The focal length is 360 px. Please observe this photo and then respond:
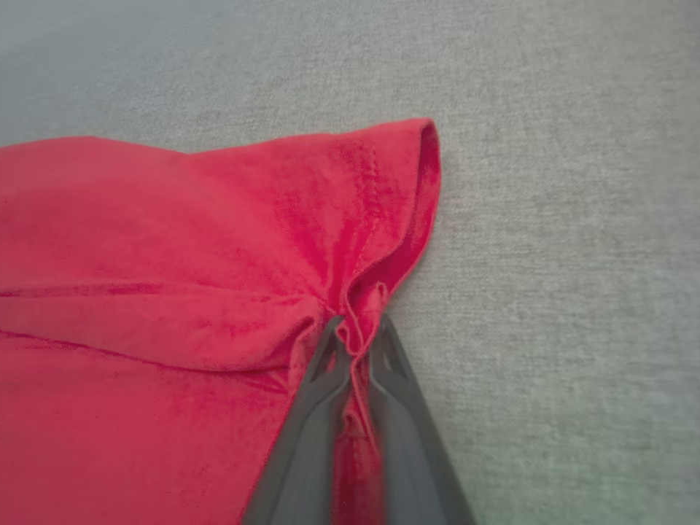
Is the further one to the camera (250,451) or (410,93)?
(410,93)

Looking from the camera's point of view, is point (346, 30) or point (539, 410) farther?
point (346, 30)

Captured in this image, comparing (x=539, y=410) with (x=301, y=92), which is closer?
(x=539, y=410)

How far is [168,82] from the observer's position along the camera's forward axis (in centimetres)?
18.8

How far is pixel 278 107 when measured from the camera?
15.4 cm

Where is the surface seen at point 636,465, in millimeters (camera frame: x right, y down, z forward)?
(61, 43, 71)

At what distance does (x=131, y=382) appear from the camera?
0.100 metres

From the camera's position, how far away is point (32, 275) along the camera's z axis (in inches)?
4.68

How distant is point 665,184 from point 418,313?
0.080m

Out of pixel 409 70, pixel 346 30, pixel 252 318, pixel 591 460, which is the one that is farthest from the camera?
pixel 346 30

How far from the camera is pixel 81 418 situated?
0.097m

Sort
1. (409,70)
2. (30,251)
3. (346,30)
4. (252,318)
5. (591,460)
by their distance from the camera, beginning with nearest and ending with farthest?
(591,460)
(252,318)
(30,251)
(409,70)
(346,30)

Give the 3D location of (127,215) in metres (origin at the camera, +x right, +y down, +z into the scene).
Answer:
(-0.074, -0.016, 0.121)

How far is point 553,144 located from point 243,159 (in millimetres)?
102

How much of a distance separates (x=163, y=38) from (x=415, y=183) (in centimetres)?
21.2

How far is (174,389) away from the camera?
97mm

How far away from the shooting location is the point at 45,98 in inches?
8.46

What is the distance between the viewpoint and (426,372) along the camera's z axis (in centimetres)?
8.9

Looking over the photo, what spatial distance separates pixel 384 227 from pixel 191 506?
0.087 m

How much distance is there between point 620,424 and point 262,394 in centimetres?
8.5

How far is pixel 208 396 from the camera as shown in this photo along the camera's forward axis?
0.309 feet

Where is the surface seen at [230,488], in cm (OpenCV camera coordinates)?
(-2.9, 5.5, 8.2)
